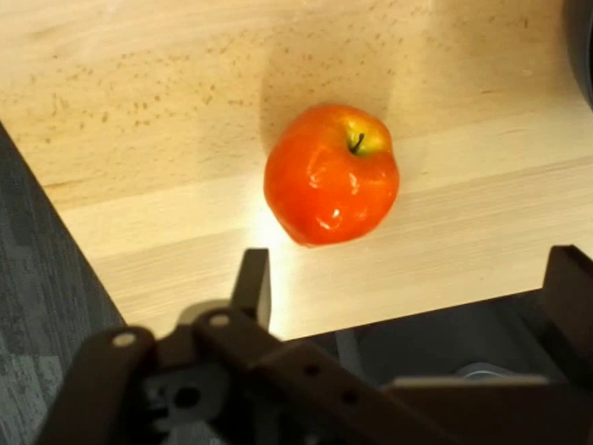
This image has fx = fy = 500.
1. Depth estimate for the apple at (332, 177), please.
Approx. 0.251 metres.
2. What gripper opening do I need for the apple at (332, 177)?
Approx. 0.071 metres.
